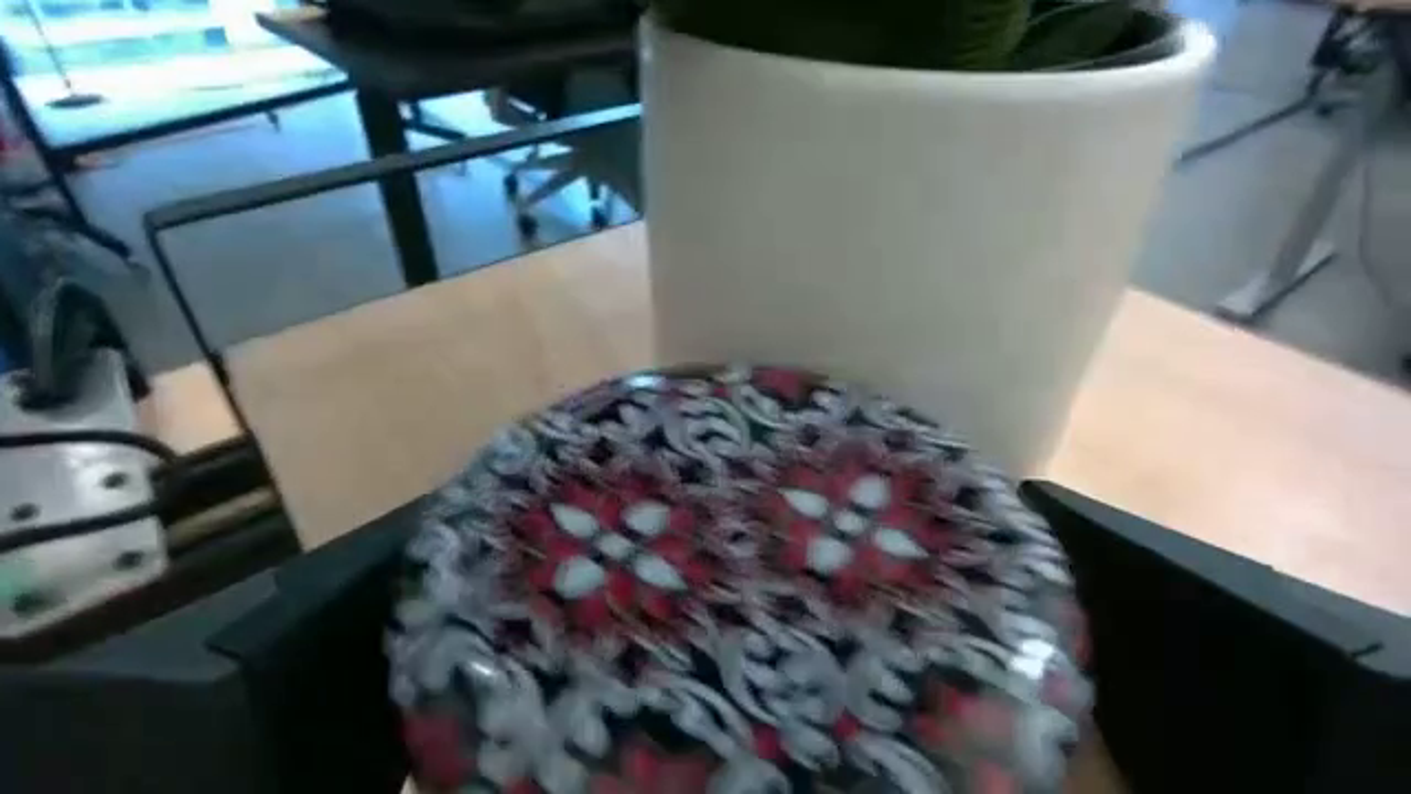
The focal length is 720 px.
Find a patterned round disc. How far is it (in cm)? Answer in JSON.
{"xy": [737, 603], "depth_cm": 6.6}
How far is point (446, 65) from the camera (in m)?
1.044
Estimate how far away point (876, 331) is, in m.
0.093
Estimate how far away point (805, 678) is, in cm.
6.2
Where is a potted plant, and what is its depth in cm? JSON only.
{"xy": [909, 146], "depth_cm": 7.9}
